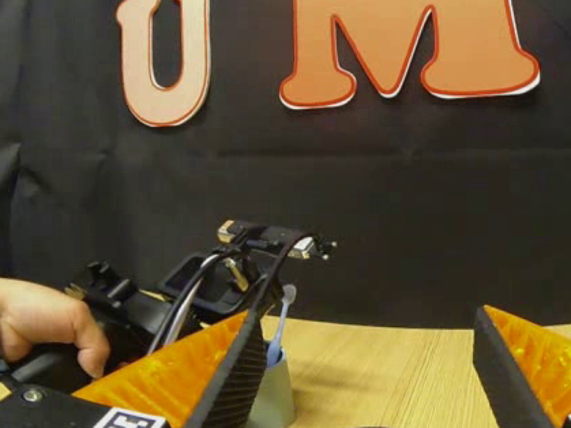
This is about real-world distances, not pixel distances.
| straight-line distance the spot at pixel <320, 90> to the spot at pixel <194, 192> | 313 millimeters |
| farther one between the spot at pixel <320, 90> and the spot at pixel <507, 154> | the spot at pixel <320, 90> |
| range the spot at pixel <507, 154> to the spot at pixel <151, 149> | 614 millimeters |
| which nearer the spot at pixel <158, 72> or the spot at pixel <154, 410> | the spot at pixel <154, 410> |
